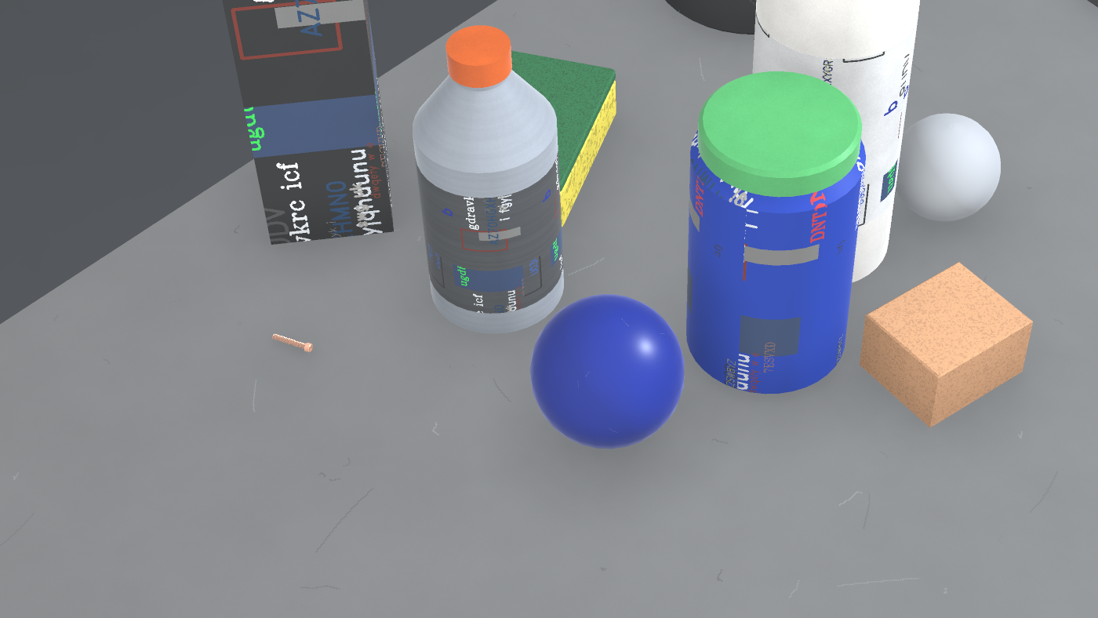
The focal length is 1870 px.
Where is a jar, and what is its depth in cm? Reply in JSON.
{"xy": [772, 230], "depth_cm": 83.1}
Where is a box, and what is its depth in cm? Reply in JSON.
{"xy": [944, 343], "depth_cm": 88.6}
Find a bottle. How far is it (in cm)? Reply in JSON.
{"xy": [489, 189], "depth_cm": 88.1}
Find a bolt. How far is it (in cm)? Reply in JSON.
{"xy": [293, 343], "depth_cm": 94.9}
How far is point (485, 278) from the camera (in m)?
0.924
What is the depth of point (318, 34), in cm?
90.8
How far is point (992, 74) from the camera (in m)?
1.081
